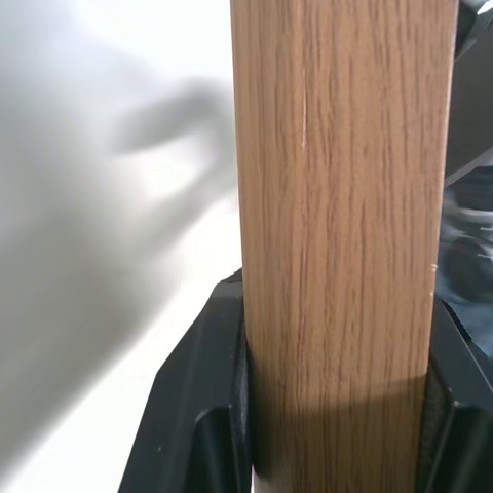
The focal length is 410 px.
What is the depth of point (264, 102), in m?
0.057
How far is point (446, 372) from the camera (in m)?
0.060
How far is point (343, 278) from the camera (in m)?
0.058
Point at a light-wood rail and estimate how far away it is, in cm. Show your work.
Location: (341, 235)
Endpoints: (241, 246), (437, 246)
Apparent size = 437 − 241 = 196 px
Real size ≈ 2.9 cm
Distance from the camera = focal length × real size ÷ apparent size = 410 × 2.9 ÷ 196 = 6.1 cm
